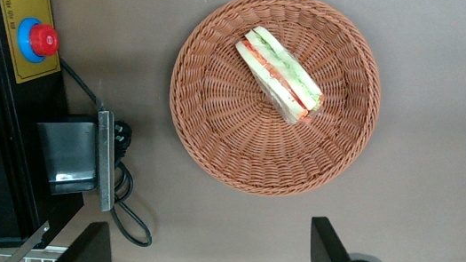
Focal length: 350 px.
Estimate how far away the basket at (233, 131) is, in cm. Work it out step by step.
True span ≈ 28.8 cm
Edge pixels: (170, 93), (379, 93)
Span in pixels = 379 − 170 = 209 px
Depth = focal length × true span ÷ span in pixels = 350 × 28.8 ÷ 209 = 48.2 cm
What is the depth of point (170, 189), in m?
0.58
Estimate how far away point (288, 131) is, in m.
0.53
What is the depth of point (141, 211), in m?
0.59
